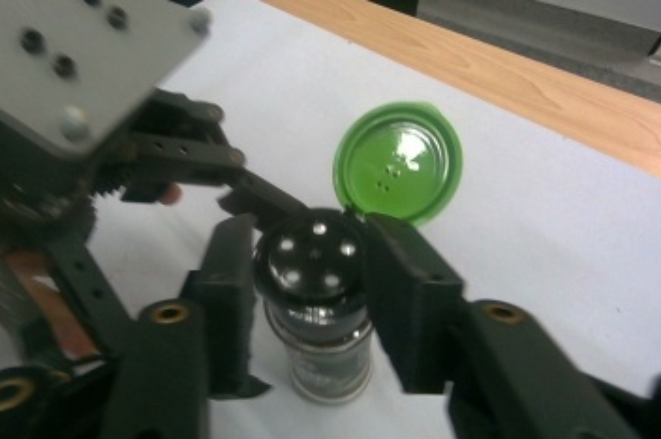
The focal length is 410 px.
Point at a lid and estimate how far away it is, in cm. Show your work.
Pixel: (397, 173)
Opposite edges: (335, 164), (461, 164)
Apparent span = 461 − 335 = 126 px
Real span ≈ 3.8 cm
Distance from the camera = focal length × real span ÷ apparent span = 410 × 3.8 ÷ 126 = 12.4 cm
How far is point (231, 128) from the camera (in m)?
0.325
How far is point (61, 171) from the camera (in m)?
0.114
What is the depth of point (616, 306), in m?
0.201
